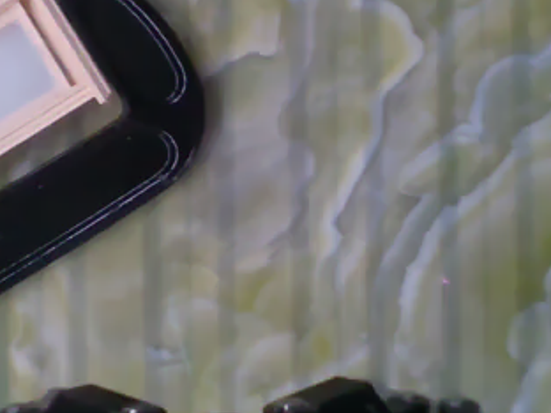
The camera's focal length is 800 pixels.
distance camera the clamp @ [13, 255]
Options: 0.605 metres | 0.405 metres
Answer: 0.405 metres
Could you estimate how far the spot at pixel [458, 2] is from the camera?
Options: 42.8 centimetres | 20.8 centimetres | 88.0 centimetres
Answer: 42.8 centimetres
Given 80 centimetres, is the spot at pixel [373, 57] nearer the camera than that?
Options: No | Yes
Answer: Yes
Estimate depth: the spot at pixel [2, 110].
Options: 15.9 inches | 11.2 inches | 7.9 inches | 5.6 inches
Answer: 15.9 inches
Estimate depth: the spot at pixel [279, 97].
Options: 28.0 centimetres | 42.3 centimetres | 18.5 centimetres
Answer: 42.3 centimetres
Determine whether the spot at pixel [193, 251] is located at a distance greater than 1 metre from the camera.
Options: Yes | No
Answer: No
